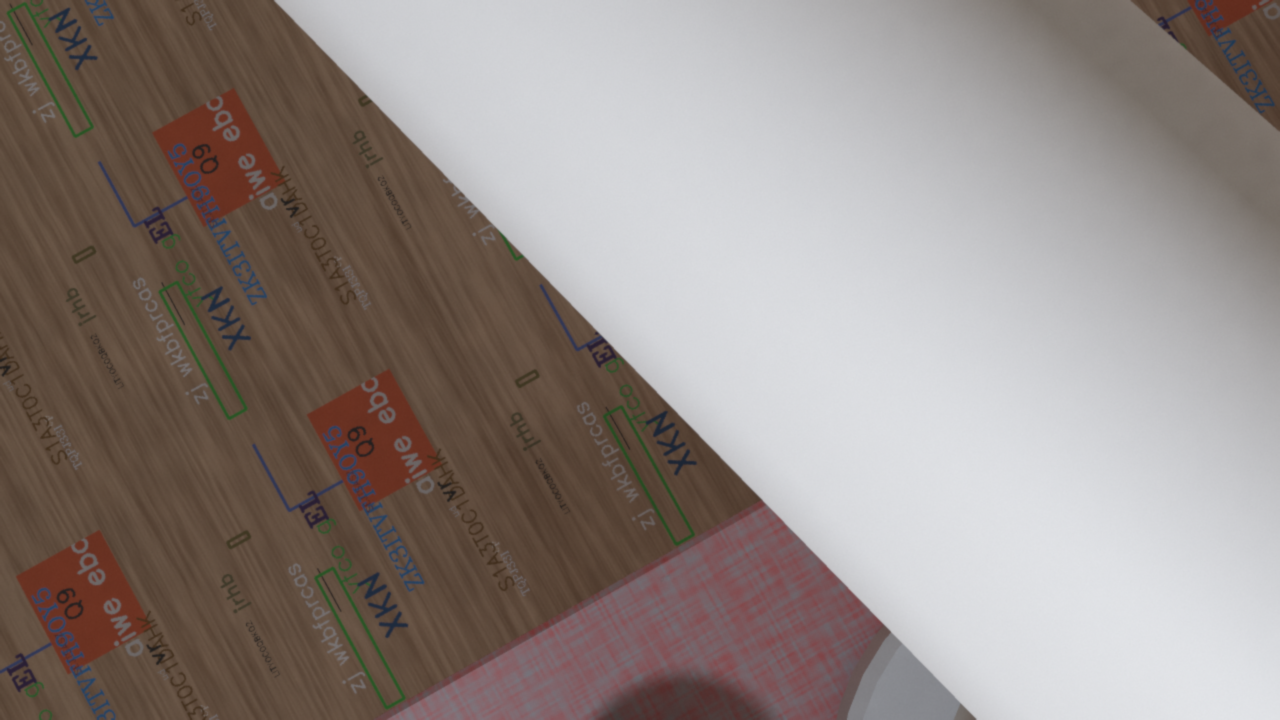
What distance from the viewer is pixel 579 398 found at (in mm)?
1484

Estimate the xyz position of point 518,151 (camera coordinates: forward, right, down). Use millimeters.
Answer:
(257, -15, -26)

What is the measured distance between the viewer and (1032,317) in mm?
227

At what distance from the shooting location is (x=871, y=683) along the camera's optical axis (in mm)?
597

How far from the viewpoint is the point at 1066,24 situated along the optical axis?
0.241m

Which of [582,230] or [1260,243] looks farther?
[582,230]

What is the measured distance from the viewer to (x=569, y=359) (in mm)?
1487

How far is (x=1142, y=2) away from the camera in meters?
1.512

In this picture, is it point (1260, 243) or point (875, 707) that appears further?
point (875, 707)

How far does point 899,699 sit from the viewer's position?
0.595m

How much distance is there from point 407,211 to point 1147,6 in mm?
553

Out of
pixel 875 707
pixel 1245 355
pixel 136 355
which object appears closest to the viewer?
pixel 1245 355

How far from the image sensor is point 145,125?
1502mm

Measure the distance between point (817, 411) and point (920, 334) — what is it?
0.017 m

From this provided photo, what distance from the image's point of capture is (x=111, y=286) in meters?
1.491

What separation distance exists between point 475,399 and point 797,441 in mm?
1246

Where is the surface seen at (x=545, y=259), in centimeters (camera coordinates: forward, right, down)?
(27.0, -1.2, -1.3)

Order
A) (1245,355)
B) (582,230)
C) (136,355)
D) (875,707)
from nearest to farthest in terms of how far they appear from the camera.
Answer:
(1245,355) → (582,230) → (875,707) → (136,355)

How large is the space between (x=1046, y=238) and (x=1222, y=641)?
0.047 m

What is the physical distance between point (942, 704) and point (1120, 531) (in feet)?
1.250

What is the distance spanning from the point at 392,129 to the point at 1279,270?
51.45 inches

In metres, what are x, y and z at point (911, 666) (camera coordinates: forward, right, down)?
(0.596, 0.077, 0.087)

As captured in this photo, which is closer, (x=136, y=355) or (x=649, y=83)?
(x=649, y=83)
